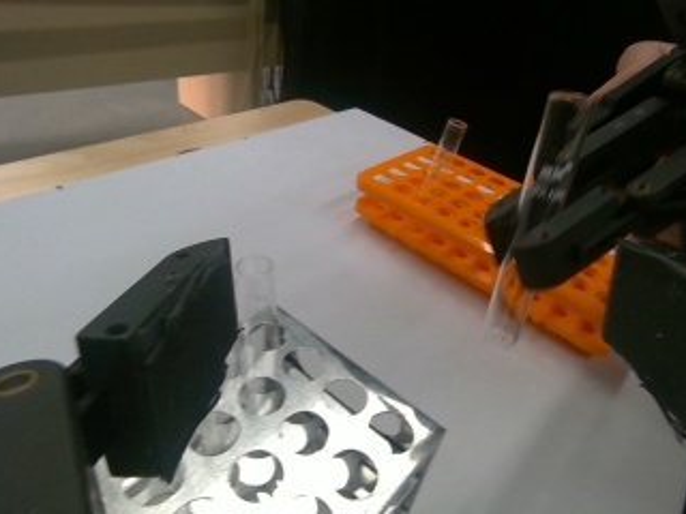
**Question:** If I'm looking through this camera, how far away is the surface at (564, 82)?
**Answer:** 98.0 cm

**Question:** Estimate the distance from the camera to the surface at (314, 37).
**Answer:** 139.1 cm

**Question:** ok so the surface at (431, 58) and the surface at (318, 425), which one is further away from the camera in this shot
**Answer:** the surface at (431, 58)

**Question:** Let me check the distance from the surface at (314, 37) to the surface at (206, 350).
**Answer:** 147.0 cm

